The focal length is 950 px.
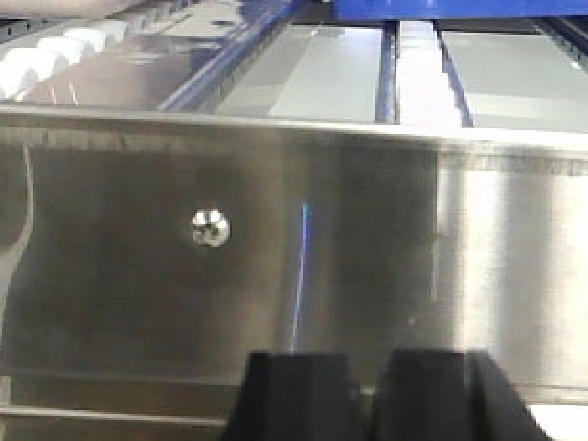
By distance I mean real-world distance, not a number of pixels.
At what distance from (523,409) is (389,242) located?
0.377 ft

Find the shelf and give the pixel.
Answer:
(399, 75)

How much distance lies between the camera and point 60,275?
0.223m

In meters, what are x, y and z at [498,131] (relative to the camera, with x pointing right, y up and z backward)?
(0.044, 0.019, -0.198)

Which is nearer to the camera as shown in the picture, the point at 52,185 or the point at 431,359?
the point at 431,359

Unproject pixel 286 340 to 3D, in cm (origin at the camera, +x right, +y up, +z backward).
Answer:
(-0.2, -2.7, -21.8)

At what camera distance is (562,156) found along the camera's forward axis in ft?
0.652

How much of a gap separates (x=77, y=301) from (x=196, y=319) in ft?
0.091

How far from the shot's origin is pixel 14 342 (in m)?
0.229

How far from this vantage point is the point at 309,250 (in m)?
0.214

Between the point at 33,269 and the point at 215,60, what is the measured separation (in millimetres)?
159

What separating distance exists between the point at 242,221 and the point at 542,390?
3.13 inches

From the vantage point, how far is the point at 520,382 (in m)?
0.218

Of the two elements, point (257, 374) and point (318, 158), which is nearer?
point (257, 374)

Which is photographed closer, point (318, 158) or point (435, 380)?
point (435, 380)

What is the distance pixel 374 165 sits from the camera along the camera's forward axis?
0.671 feet

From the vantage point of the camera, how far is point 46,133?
210 millimetres

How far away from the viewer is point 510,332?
213mm
